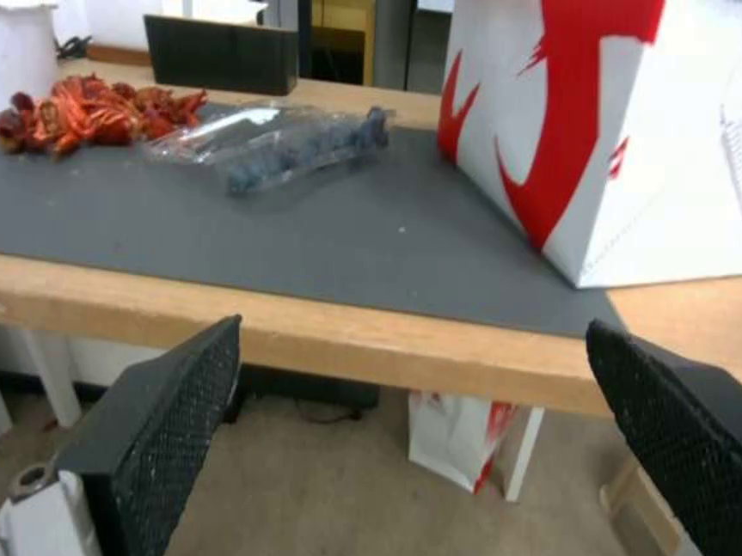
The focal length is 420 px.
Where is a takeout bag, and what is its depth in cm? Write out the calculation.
Location: (457, 430)
Endpoints: (409, 432), (496, 448)
Size in the image = √((496 - 409)² + (448 - 432)²) = 88 px
True size ≈ 23.9 cm
Distance from the camera = focal length · true size / size in the image = 420 · 23.9 / 88 = 114.1 cm
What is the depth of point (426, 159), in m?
0.51
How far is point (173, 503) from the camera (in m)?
0.09
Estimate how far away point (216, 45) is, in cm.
66.0
